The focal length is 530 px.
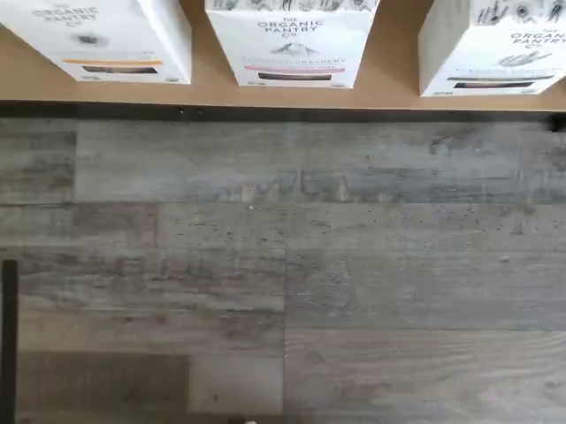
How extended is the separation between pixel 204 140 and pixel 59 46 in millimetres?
198

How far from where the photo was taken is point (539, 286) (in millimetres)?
604

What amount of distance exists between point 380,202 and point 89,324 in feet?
1.19

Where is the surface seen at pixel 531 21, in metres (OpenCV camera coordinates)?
(0.166, -0.137, 0.368)

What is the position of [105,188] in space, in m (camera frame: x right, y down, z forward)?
(-0.216, -0.039, 0.625)

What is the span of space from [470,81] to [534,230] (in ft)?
0.69

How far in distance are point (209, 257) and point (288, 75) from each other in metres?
0.23

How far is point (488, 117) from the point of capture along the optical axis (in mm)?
604

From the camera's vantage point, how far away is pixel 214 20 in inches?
15.49

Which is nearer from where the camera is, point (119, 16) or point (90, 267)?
point (119, 16)

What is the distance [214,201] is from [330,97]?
7.09 inches

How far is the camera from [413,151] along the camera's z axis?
2.032ft

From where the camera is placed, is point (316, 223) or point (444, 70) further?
point (316, 223)

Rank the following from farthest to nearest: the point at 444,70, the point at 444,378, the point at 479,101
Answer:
the point at 444,378 > the point at 479,101 > the point at 444,70

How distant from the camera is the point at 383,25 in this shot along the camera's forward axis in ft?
1.82

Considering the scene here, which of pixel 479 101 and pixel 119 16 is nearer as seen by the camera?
pixel 119 16

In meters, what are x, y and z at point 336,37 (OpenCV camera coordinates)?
(0.036, -0.144, 0.419)

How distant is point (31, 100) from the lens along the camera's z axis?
0.56 m

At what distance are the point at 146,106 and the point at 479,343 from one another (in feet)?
1.48

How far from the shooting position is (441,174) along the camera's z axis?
0.62 metres

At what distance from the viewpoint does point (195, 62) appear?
22.01 inches

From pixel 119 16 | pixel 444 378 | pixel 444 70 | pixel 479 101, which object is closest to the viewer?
pixel 119 16

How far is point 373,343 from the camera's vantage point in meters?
0.60
